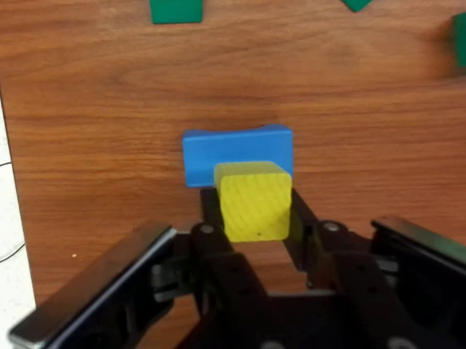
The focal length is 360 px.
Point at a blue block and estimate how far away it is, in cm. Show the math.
Location: (256, 145)
Endpoints: (184, 159), (292, 151)
Apparent span = √((292 − 184)² + (159 − 151)²) = 108 px
Physical span ≈ 5.9 cm
Depth = focal length × physical span / apparent span = 360 × 5.9 / 108 = 19.7 cm
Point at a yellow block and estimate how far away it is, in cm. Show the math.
Location: (253, 183)
Endpoints: (252, 162), (255, 241)
Apparent span = √((255 − 252)² + (241 − 162)²) = 79 px
Physical span ≈ 3.6 cm
Depth = focal length × physical span / apparent span = 360 × 3.6 / 79 = 16.4 cm
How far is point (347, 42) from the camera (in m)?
0.211
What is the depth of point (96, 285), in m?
0.096
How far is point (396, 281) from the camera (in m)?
0.118
